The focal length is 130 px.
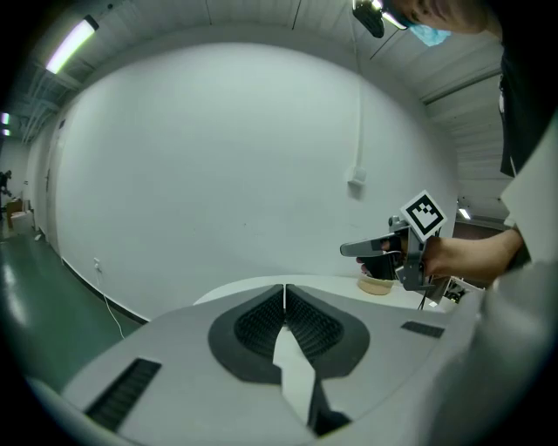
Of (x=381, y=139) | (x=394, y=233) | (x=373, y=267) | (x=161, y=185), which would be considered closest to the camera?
(x=394, y=233)

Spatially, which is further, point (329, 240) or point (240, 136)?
point (329, 240)

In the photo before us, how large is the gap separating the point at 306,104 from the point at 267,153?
0.379m

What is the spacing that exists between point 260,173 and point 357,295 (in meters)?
0.758

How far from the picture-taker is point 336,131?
24.32 inches

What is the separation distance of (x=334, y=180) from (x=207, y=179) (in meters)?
0.636

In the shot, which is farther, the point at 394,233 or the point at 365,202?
the point at 365,202

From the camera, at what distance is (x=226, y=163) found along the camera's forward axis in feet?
1.859

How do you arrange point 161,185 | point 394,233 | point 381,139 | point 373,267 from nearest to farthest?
1. point 394,233
2. point 373,267
3. point 161,185
4. point 381,139

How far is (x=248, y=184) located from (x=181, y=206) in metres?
0.351

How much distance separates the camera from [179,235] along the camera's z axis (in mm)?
570

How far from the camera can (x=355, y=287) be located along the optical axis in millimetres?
614

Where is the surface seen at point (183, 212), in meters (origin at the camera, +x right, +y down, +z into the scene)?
(-0.481, -0.044, 0.562)

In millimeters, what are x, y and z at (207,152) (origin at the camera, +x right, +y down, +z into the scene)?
(-355, -340, 546)

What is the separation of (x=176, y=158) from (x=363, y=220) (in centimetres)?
108.1

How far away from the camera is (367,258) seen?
0.203m

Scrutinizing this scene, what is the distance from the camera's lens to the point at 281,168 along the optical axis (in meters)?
0.606

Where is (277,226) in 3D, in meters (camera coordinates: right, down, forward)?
(-0.017, 0.025, 0.636)

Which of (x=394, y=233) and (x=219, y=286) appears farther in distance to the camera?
(x=219, y=286)

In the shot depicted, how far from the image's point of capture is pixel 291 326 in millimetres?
91

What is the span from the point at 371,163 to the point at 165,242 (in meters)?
1.263

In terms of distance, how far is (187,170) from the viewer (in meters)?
0.541

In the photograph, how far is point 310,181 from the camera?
0.634 m
